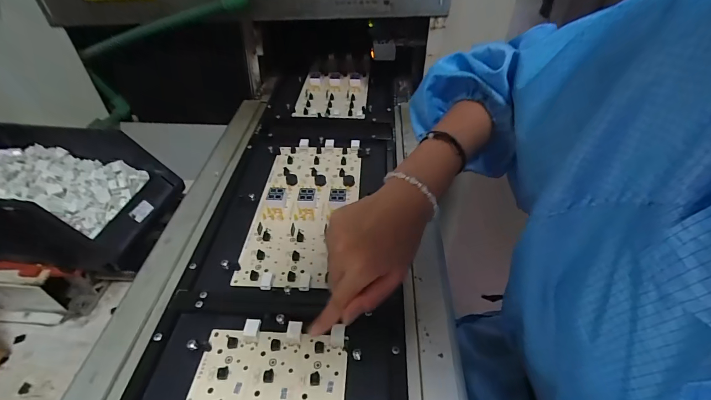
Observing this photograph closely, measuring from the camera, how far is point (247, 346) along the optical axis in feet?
1.065

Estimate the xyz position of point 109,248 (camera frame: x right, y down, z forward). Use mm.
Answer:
(-288, 57, 406)

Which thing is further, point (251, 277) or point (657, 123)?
point (251, 277)

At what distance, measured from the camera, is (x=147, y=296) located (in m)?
0.353

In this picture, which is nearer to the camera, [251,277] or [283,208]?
[251,277]

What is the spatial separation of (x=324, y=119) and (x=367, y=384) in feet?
1.466

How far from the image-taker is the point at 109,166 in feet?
1.578

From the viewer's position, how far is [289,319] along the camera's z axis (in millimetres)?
334

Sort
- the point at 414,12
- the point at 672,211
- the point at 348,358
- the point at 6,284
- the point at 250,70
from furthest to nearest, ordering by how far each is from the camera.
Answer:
the point at 250,70
the point at 414,12
the point at 6,284
the point at 348,358
the point at 672,211

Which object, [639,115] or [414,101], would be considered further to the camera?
[414,101]

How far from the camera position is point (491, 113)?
366 mm

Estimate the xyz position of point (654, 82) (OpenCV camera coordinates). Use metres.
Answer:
(0.172, -0.068, 0.199)

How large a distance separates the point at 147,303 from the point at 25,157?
31.6cm

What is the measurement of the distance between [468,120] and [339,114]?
326mm

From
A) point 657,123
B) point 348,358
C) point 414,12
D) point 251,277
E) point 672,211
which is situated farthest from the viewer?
point 414,12

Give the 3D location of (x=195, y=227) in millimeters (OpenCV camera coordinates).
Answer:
(-200, 35, 435)

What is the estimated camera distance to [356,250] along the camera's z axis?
0.916 ft

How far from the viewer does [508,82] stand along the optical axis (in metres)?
0.336

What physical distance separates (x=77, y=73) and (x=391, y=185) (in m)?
0.761

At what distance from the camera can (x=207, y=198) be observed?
47.1 centimetres

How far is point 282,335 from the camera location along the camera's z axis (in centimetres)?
33.0

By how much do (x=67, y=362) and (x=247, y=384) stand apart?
28.5 cm
